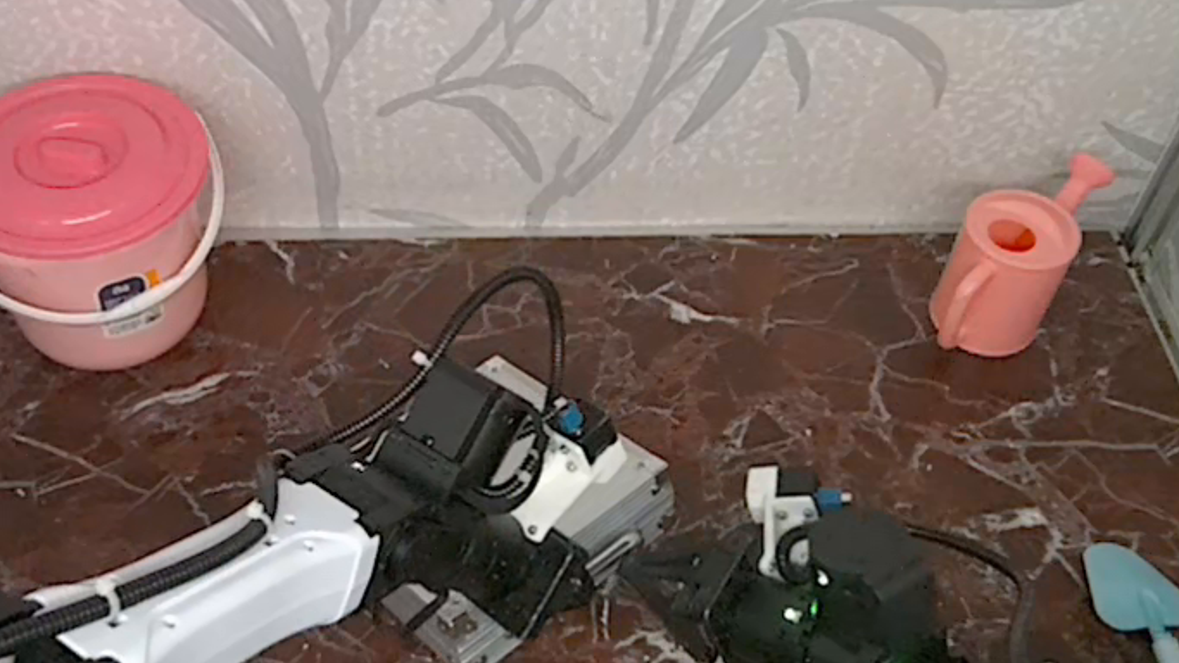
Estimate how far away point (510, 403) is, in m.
0.73
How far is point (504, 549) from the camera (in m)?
0.79
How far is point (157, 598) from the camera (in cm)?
53.3
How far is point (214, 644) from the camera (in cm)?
54.8
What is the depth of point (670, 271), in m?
1.21
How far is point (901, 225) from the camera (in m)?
1.28
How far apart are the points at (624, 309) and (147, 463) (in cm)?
44.8
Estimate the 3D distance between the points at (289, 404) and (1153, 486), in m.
0.74
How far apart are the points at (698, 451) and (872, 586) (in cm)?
39.0
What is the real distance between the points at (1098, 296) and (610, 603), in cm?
58.2
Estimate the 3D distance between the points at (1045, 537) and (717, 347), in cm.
31.4
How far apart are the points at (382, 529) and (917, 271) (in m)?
0.76
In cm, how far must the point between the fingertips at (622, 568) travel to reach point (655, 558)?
3.0
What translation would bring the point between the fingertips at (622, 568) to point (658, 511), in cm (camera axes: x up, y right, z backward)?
3.4, 3.2, -5.0
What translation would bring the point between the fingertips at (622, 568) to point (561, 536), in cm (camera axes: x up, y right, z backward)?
3.5, -4.7, 8.3
